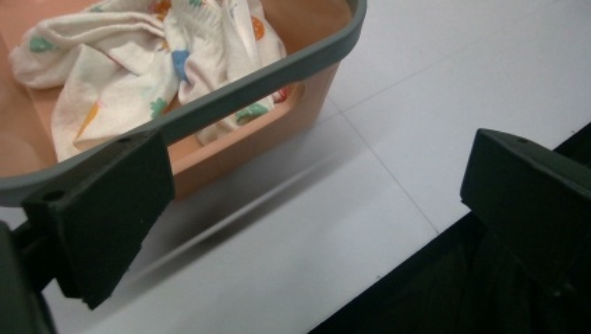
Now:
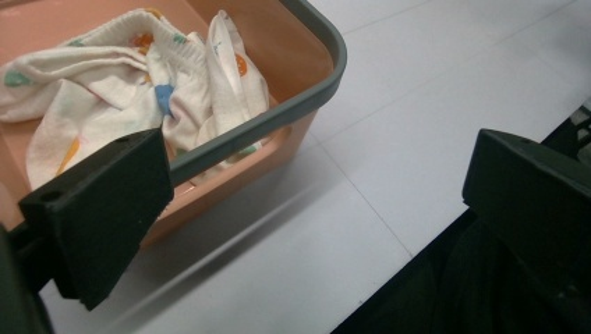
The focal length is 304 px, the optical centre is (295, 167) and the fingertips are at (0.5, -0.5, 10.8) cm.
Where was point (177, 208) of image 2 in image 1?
[186, 167]
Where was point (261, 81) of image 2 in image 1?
[278, 44]
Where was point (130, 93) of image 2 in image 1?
[148, 60]
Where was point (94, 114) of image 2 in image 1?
[113, 80]
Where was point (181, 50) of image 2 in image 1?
[197, 13]
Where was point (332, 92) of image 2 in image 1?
[351, 44]
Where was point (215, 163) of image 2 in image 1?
[219, 118]
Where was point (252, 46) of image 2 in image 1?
[272, 10]
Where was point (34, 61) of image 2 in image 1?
[54, 26]
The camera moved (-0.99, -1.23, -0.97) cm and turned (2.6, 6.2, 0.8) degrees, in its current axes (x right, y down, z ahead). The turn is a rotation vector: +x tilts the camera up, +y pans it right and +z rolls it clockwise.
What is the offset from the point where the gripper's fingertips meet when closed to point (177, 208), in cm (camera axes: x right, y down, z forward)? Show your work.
In image 1: (186, 167)
Lens distortion: small
Without the rotation = (186, 167) rotated by (-2.6, -6.2, -0.8) degrees = (147, 183)
Shift in x = 147 - 177 = -30 px
Pixels from centre = 147 - 295 = -148 px
Depth = (focal length * move right - pixels from centre * move ahead) / shift = (304 * (-0.99) - (-148) * (-0.97)) / (-30) = (-300.96 - 143.56) / (-30) = -444.52 / (-30) = 14.8 cm
Right of the camera = (x - centre x) * depth / focal length = (177 - 295) * 14.8 / 304 = -5.7 cm
Down from the camera = (y - centre y) * depth / focal length = (208 - 167) * 14.8 / 304 = 2.0 cm
From the fingertips = (right, down, depth) - fingertips = (-5.7, 2.0, 14.8) - (0.5, -0.5, 10.8) = (-6.2, 2.5, 4.0) cm
Between the fingers? no
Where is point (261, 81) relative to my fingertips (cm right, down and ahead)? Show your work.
In image 1: (278, 44)
Lens distortion: small
Without the rotation = (278, 44) rotated by (-2.6, -6.2, -0.8) degrees = (244, 59)
Shift in y = 59 - 81 = -22 px
Pixels from centre = 59 - 167 = -108 px
Depth = (focal length * move down - pixels from centre * move ahead) / shift = (304 * (-1.23) - (-108) * (-0.97)) / (-22) = (-373.92 - 104.76) / (-22) = -478.68 / (-22) = 21.8 cm
Right of the camera = (x - centre x) * depth / focal length = (261 - 295) * 21.8 / 304 = -2.4 cm
Down from the camera = (y - centre y) * depth / focal length = (81 - 167) * 21.8 / 304 = -6.2 cm
From the fingertips = (right, down, depth) - fingertips = (-2.4, -6.2, 21.8) - (0.5, -0.5, 10.8) = (-2.9, -5.7, 11.0) cm
Between the fingers? no
